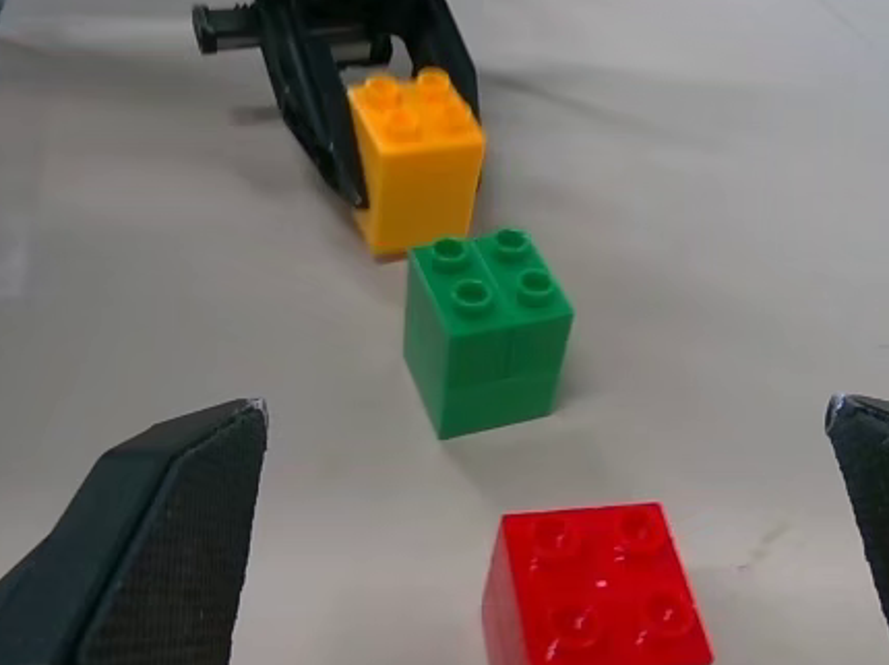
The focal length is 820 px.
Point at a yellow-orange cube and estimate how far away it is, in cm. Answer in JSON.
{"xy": [420, 135], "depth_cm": 21.6}
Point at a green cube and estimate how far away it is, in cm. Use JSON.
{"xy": [488, 319], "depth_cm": 17.5}
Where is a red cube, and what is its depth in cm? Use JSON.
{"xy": [598, 649], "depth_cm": 12.5}
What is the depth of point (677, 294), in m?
0.237
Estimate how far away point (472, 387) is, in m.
0.184
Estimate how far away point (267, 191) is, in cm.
25.5
